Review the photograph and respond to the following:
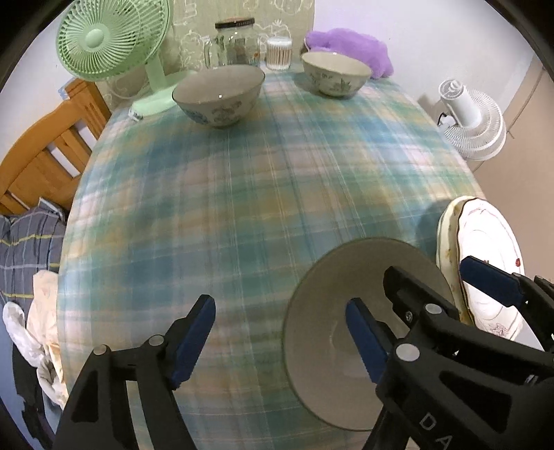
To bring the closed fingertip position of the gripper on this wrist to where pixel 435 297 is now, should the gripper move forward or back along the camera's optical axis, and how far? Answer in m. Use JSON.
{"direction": "back", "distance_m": 0.061}

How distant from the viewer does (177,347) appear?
0.068 m

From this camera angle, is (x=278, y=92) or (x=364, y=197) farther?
(x=278, y=92)

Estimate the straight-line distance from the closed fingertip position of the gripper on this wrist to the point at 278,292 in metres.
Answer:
0.054

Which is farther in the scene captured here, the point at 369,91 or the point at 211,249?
the point at 369,91

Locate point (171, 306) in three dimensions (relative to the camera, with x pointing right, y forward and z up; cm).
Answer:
(-10.1, 17.5, -6.0)

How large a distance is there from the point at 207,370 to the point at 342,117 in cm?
37.3

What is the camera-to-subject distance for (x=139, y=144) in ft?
0.854

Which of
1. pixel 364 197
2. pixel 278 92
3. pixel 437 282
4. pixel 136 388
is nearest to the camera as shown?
pixel 437 282

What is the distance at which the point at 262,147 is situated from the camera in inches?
9.81

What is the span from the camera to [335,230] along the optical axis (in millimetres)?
208

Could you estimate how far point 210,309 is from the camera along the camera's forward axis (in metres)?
0.102

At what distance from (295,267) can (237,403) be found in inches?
5.42

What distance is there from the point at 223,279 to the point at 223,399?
113 millimetres

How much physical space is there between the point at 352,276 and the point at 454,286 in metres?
0.119

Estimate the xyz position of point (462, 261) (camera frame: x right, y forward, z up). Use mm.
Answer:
(168, 141, -18)

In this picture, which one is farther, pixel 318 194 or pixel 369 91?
pixel 369 91

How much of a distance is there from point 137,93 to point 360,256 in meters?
0.540

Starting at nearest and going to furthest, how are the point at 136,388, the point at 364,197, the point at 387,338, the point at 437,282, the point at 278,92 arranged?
the point at 387,338 < the point at 437,282 < the point at 136,388 < the point at 364,197 < the point at 278,92

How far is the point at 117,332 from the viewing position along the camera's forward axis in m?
0.159

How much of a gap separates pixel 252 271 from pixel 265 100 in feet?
0.926

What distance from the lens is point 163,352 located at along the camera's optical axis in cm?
6.5

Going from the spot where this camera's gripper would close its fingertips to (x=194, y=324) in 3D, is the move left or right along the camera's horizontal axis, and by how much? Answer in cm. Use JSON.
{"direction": "left", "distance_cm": 3.7}

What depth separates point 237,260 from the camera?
19.4 centimetres

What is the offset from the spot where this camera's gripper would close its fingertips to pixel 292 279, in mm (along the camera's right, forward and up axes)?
(11, 58, 1)

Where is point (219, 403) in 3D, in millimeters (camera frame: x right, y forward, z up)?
(-53, 143, -143)

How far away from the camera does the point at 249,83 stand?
0.781 ft
